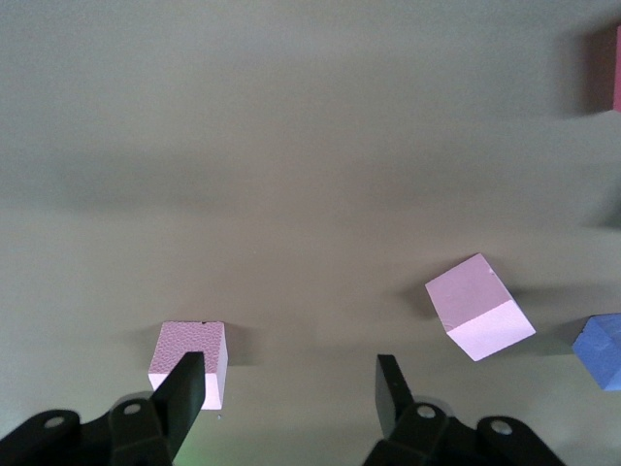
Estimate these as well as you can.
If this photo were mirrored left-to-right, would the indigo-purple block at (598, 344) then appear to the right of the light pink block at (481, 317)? No
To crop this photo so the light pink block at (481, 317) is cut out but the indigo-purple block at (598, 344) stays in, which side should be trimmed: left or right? Left
